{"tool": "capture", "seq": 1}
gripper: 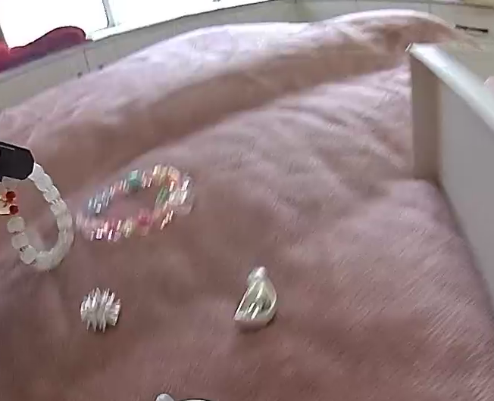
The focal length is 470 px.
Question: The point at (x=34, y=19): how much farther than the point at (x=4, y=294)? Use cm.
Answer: 170.6

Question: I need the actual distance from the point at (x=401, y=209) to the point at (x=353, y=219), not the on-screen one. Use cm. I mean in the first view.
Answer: 3.2

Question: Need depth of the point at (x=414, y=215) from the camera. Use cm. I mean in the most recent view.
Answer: 27.7

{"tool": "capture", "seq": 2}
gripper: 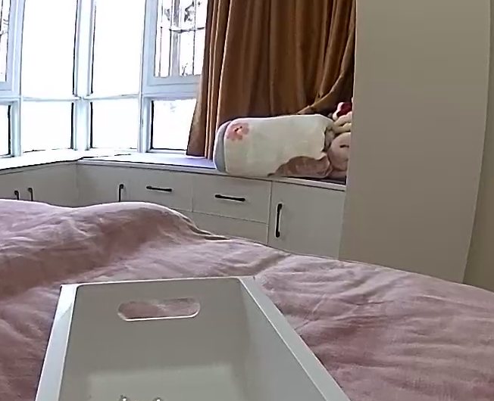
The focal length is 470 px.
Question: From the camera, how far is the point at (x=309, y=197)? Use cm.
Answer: 172.0

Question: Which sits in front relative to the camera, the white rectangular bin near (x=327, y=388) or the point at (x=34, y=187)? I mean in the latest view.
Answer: white rectangular bin near (x=327, y=388)

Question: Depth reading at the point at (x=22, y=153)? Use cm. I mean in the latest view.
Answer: 262.4

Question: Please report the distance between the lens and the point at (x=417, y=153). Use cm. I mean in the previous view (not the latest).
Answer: 32.8

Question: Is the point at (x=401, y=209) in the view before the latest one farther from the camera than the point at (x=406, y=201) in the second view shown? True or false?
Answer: False.

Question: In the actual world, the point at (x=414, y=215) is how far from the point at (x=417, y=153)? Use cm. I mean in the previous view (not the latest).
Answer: 7.1

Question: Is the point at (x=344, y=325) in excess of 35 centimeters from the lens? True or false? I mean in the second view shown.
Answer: True.

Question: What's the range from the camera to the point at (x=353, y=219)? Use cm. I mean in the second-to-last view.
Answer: 28.0

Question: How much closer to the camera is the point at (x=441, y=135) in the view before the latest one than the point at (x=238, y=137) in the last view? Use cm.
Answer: 152.8

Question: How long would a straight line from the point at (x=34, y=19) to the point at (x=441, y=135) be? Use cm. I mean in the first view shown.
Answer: 217.7

